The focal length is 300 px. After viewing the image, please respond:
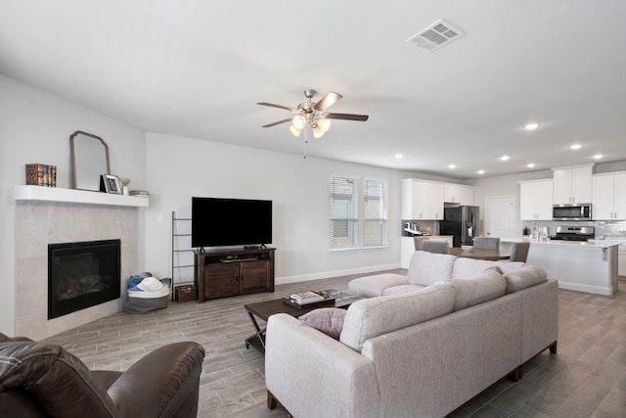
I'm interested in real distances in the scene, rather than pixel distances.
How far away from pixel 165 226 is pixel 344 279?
3.50 metres

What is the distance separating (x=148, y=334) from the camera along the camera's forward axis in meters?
3.28

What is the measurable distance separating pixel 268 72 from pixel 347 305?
2342mm

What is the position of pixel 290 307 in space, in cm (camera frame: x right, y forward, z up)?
(-22, 286, -94)

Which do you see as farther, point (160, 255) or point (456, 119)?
point (160, 255)

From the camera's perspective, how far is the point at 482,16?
6.25 ft

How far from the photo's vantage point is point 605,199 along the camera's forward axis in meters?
6.43

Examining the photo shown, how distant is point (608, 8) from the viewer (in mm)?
1810

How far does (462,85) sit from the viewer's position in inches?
114

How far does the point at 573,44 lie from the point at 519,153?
4037 millimetres

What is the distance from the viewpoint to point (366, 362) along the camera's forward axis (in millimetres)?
1405

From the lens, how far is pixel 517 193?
26.7 feet

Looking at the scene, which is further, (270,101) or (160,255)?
(160,255)

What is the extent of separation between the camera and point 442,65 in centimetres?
251

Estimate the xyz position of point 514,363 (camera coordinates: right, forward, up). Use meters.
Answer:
(1.53, 2.29, -1.18)

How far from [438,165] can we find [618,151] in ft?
10.0

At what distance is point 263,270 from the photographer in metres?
5.00

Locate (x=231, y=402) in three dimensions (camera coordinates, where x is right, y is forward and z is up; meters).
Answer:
(-0.57, 2.11, -1.36)

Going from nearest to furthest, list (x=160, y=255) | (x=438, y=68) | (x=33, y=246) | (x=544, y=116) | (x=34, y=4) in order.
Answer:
(x=34, y=4) → (x=438, y=68) → (x=33, y=246) → (x=544, y=116) → (x=160, y=255)

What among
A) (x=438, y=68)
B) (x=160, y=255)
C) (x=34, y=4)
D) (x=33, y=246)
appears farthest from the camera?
(x=160, y=255)

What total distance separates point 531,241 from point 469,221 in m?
2.06

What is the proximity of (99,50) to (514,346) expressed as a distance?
3942 mm

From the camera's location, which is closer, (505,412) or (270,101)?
(505,412)
